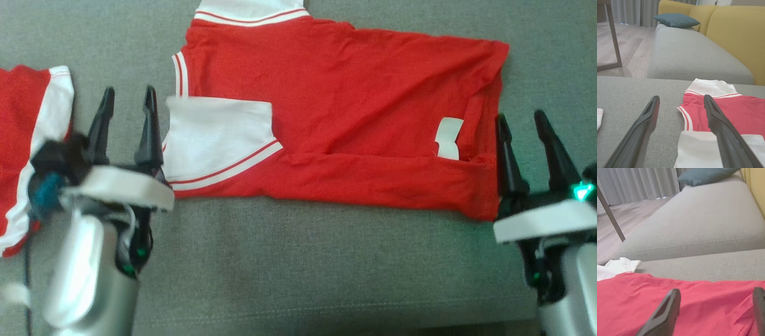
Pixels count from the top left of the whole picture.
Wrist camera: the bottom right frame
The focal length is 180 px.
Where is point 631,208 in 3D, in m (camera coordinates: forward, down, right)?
(3.505, -0.740, -0.837)

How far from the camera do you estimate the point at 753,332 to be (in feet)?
0.577

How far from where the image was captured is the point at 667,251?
61.3 cm

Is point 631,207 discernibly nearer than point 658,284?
No

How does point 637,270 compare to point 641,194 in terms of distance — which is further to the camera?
point 641,194

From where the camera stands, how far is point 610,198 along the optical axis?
4221 mm

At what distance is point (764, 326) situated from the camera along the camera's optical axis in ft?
0.248

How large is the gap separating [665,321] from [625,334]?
0.524 ft

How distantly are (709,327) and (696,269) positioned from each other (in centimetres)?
15.6

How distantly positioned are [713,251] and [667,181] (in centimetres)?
350.3

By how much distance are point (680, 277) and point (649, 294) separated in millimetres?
70

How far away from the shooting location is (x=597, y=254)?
1.757m

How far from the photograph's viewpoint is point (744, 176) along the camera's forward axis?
1.707 m

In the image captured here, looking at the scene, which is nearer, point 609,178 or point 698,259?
point 698,259

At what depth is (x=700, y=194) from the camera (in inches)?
45.95

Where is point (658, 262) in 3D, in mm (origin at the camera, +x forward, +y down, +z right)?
(432, 25, -50)

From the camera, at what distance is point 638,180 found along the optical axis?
392.0cm

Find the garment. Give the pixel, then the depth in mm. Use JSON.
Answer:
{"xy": [607, 309], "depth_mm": 294}
